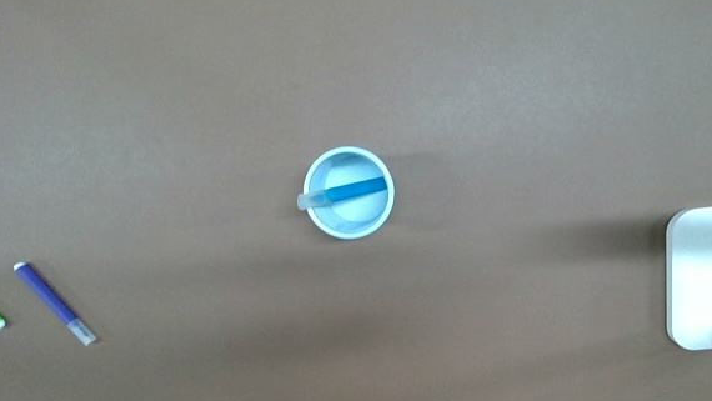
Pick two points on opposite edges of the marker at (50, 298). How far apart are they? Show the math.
Real size ~ 13.3 cm
Edge pixels: (17, 263), (92, 342)
Size in the image = sqrt((92 - 17)**2 + (342 - 263)**2) = 109 px
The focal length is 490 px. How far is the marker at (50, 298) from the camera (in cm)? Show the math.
Distance from the camera = focal length * real size / size in the image = 490 * 13.3 / 109 = 59.8 cm
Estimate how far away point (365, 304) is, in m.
0.599
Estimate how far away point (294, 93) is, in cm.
55.2
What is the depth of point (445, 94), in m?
0.543
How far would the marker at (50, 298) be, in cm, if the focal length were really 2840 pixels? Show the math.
Distance from the camera = focal length * real size / size in the image = 2840 * 13.3 / 109 = 346.5 cm
